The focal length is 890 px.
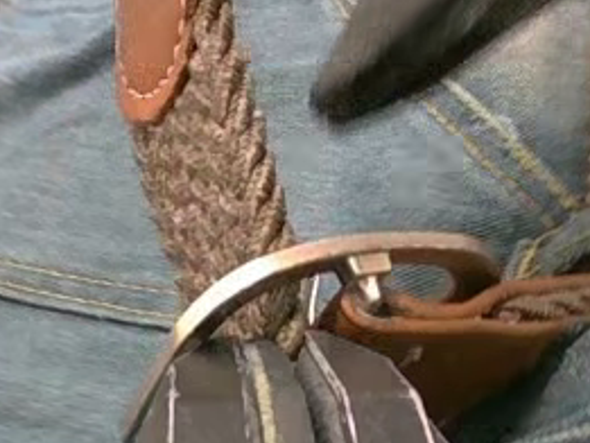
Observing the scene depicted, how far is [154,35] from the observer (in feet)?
0.409

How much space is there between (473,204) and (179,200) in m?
0.108

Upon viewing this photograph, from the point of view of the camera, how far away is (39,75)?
11.03 inches

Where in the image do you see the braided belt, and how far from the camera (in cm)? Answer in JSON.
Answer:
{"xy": [213, 181], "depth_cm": 11.3}

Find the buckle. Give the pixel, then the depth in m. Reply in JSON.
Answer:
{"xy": [304, 283], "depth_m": 0.104}

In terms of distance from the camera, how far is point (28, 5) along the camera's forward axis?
31.2 centimetres

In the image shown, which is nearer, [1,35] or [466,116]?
[466,116]

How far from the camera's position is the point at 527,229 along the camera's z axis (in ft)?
0.666

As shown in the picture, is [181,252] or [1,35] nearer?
[181,252]

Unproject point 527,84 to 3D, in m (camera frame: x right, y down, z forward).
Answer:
(0.057, -0.033, 0.227)

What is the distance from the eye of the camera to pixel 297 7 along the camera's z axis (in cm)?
28.4

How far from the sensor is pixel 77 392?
18.8 centimetres

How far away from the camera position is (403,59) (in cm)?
12.9

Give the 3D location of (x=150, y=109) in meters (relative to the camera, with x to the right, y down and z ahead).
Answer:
(-0.020, -0.015, 0.123)

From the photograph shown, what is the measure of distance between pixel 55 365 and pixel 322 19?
0.139 meters

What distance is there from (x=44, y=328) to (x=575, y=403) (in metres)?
0.134

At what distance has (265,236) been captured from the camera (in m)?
0.106

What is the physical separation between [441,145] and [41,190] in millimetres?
108
